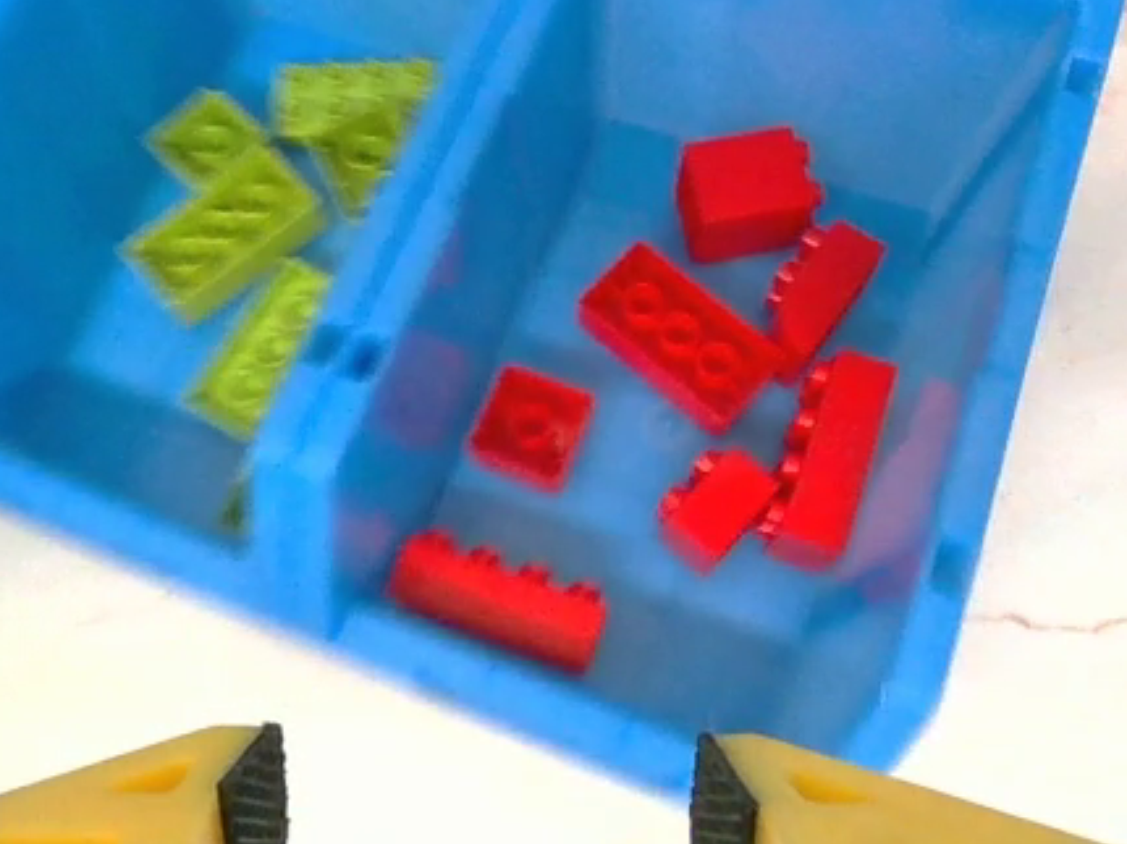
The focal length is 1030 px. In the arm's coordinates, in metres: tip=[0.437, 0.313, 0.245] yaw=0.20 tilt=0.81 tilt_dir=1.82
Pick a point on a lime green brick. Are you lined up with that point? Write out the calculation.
Lime green brick: pixel (237, 389)
Where the gripper would land, going straight down: (529, 780)
Offset right in the image: about -0.099 m
Offset up in the image: about 0.128 m
Image right, in the arm's axes = (cos(yaw), sin(yaw)) = (cos(0.20), sin(0.20)) = (0.980, 0.199)
Image up, in the arm's axes = (-sin(yaw), cos(yaw)) = (-0.199, 0.980)
Move = offset right * image right + offset up * image up = -0.099 * (0.980, 0.199) + 0.128 * (-0.199, 0.980) = (-0.122, 0.106) m
Target = tip + move = (0.437, 0.313) + (-0.122, 0.106) = (0.315, 0.419) m
Distance to move = sqrt((-0.122)^2 + 0.106^2) = 0.162 m
Lined up (within 0.02 m)? 0.162 >= 0.02, so no
